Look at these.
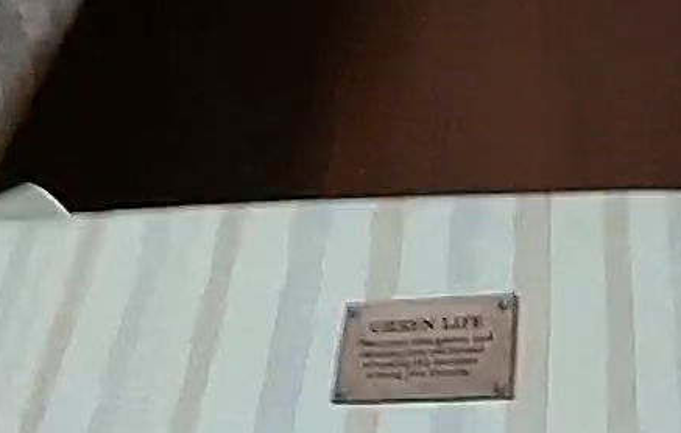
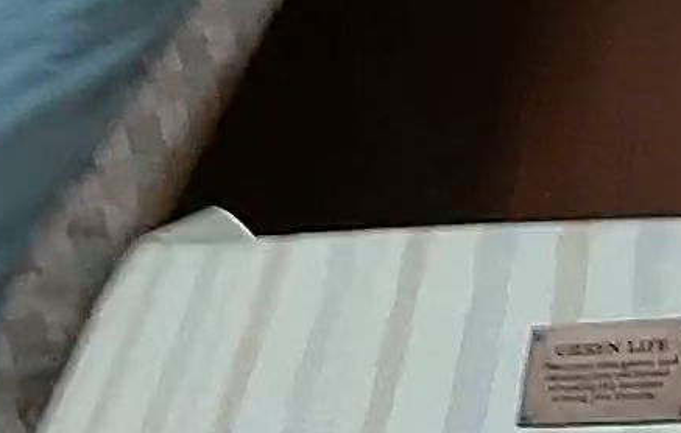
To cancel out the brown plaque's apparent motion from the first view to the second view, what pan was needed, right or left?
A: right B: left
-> A
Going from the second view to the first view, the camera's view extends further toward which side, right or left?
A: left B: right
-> B
